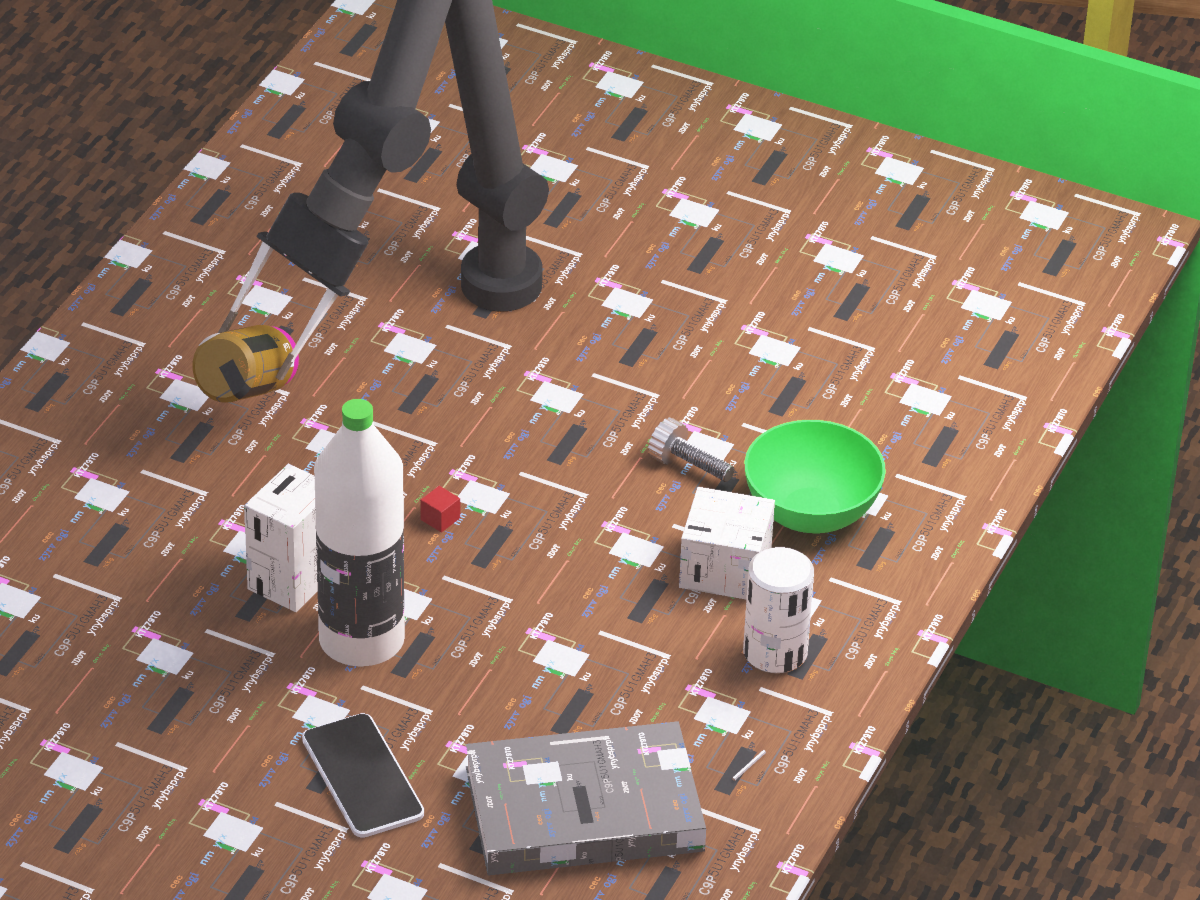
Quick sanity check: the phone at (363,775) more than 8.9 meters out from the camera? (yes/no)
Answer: No.
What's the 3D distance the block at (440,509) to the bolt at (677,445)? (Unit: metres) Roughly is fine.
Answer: Roughly 0.3 meters.
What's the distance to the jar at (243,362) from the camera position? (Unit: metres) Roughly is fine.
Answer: Roughly 4.4 meters.
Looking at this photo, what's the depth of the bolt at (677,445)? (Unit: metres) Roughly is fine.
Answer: Roughly 4.5 meters.
